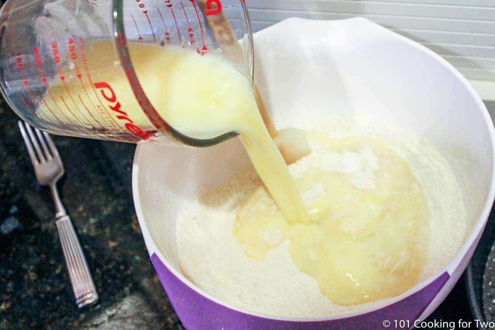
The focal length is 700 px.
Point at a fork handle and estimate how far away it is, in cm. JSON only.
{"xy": [76, 263], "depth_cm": 61.5}
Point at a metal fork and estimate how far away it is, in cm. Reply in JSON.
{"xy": [62, 221], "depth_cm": 64.1}
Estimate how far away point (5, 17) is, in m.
0.483
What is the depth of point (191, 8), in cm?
51.5
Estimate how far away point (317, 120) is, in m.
0.666
